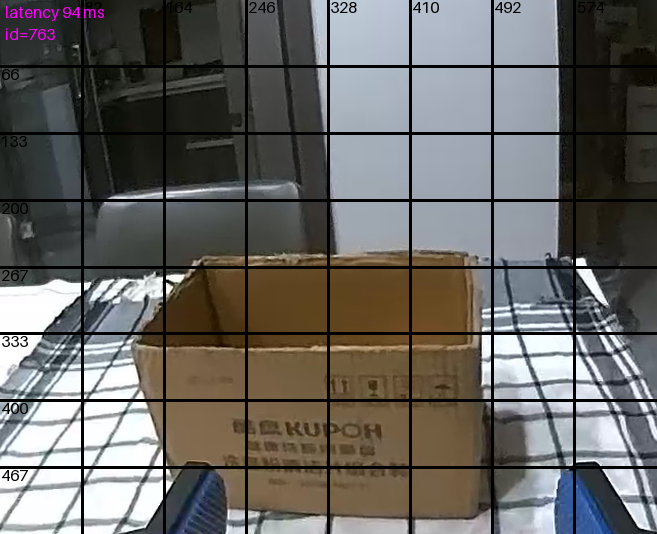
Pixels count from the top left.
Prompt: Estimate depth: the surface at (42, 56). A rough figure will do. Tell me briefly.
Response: 1.7 metres or so.

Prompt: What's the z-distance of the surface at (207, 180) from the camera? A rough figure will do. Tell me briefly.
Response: 3.7 metres or so.

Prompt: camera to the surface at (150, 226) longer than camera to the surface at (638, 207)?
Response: no

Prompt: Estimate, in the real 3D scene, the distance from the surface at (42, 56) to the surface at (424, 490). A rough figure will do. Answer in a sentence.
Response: That's roughly 1.8 metres.

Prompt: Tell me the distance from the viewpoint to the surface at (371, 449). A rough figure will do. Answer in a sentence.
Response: The camera is 0.4 metres from the surface at (371, 449).

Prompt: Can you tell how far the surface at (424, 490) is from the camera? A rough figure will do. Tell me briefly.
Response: About 0.4 metres from the camera.

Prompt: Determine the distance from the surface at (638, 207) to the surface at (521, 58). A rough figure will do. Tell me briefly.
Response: Around 2.0 metres, point to point.

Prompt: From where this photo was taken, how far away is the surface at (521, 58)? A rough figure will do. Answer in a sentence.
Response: It's 1.4 metres away.

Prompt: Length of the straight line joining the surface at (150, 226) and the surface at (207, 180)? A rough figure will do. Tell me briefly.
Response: Approximately 2.8 metres.

